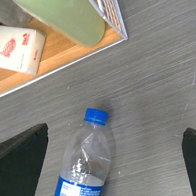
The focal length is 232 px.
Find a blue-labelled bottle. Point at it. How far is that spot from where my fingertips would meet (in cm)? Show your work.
Where the fingertips would meet: pixel (113, 131), depth ~ 14.9 cm
Blue-labelled bottle: pixel (80, 189), depth ~ 28.5 cm
Forward = object depth - fingertip depth = 28.5 - 14.9 = 13.6 cm
Right of the fingertips ~ -4.3 cm
Down from the fingertips ~ 8.8 cm
Straight-line distance = sqrt(forward**2 + right**2 + down**2) = sqrt(13.6**2 + (-4.3)**2 + 8.8**2) = 16.8 cm
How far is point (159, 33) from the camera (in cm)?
32.0
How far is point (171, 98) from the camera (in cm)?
30.5
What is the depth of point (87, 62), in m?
0.358
